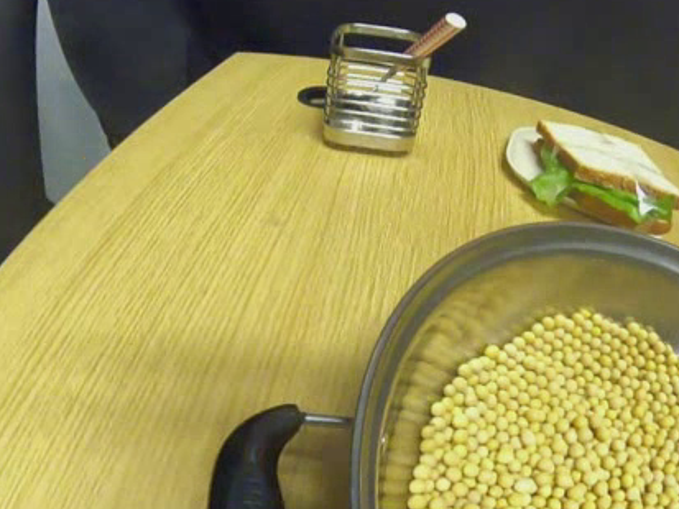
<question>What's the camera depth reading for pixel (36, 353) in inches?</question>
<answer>The depth of pixel (36, 353) is 7.9 inches.</answer>
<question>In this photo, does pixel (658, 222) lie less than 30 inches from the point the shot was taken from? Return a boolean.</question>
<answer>true</answer>
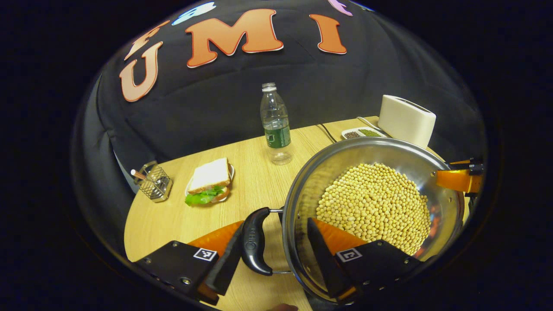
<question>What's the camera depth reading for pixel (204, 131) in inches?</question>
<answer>The depth of pixel (204, 131) is 20.3 inches.</answer>
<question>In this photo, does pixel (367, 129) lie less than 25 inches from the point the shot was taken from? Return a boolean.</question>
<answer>true</answer>
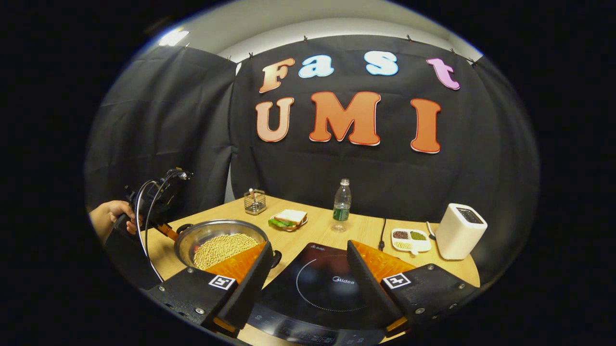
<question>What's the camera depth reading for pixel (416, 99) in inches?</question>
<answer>The depth of pixel (416, 99) is 19.3 inches.</answer>
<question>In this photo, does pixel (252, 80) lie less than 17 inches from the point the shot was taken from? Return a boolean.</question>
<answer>false</answer>
